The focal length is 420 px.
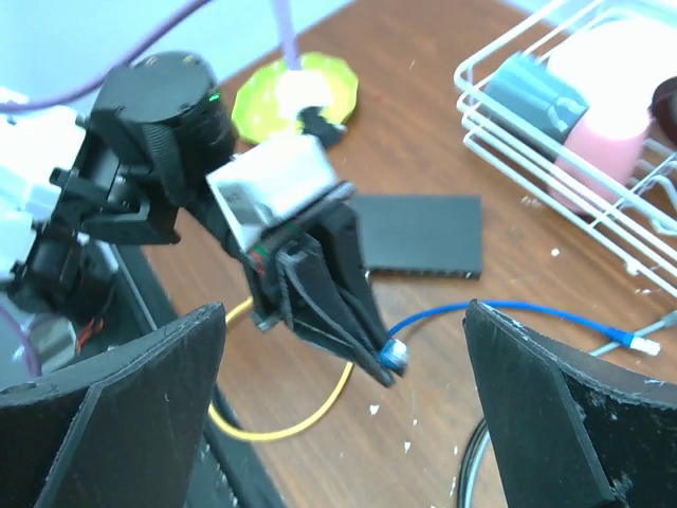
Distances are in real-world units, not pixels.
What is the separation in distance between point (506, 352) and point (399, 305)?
364mm

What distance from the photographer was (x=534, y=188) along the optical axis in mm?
507

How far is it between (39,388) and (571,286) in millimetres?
480

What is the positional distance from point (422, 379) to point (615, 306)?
21.6 centimetres

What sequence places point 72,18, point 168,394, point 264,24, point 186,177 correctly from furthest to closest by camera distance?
point 264,24
point 72,18
point 186,177
point 168,394

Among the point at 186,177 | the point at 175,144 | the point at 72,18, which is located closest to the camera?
the point at 175,144

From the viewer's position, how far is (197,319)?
125 millimetres

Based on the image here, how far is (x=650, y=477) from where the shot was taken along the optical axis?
0.06 m

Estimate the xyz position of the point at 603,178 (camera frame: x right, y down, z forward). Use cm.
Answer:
(23.7, -7.6, 38.1)

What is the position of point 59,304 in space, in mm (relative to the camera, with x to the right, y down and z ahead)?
(-319, 49, 458)

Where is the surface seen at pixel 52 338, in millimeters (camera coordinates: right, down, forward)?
(-372, 98, 519)

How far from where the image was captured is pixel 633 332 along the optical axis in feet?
1.35

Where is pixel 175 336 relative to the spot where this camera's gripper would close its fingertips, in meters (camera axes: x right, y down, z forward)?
(-0.044, 0.002, -0.041)

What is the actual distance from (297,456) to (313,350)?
0.357 ft

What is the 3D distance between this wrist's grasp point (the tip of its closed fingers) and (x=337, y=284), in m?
0.10

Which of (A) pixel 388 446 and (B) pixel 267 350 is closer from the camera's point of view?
(A) pixel 388 446

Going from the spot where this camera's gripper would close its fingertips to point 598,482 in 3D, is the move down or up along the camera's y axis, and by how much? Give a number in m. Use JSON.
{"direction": "down", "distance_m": 0.020}

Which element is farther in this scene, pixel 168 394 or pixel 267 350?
pixel 267 350

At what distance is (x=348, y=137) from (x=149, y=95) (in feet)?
1.34

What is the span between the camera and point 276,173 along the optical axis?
0.17 meters

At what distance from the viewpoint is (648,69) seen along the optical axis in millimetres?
495

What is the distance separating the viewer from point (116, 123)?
0.23 m

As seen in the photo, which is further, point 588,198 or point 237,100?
point 237,100

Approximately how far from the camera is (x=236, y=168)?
0.18 meters

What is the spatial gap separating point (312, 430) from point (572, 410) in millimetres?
385

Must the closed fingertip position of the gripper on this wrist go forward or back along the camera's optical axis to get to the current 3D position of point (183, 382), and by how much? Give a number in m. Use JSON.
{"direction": "back", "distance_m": 0.038}

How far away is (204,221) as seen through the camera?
0.28 metres
